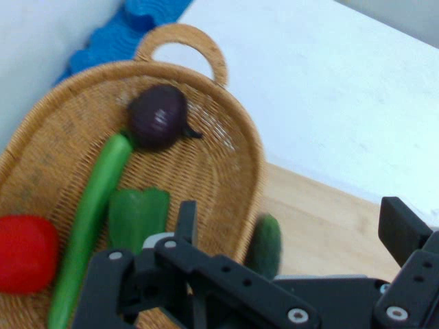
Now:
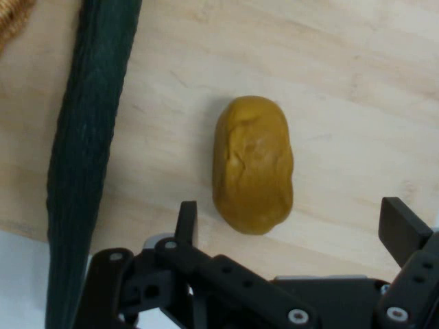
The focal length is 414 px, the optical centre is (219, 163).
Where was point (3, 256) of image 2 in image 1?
out of view
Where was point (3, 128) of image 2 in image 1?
out of view
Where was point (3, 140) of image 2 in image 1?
out of view
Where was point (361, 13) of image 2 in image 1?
out of view
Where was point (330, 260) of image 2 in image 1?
out of view
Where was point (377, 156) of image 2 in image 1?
out of view
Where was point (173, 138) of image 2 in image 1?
out of view
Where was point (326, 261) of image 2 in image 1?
out of view
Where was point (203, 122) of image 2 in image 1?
out of view
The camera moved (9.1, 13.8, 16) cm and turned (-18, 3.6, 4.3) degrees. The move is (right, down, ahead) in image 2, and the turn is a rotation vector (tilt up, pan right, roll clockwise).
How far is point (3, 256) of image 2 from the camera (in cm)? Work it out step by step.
Match in image 1: out of view, so can't triangulate
Estimated depth: about 26.3 cm
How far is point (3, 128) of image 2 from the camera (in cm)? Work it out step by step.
Match in image 1: out of view, so can't triangulate
Estimated depth: about 25.7 cm
